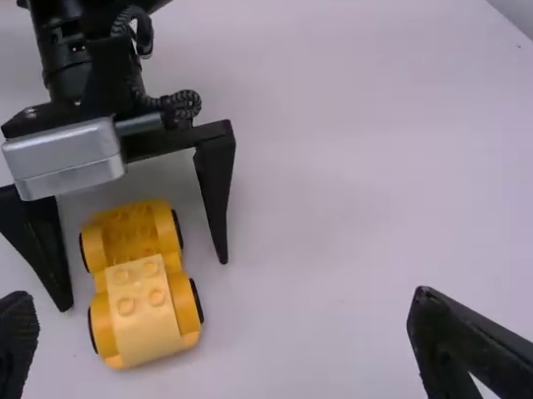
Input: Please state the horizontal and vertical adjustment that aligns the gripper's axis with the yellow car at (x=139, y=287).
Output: Left by 43 millimetres, then down by 71 millimetres
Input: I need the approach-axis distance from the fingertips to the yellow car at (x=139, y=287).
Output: About 85 millimetres
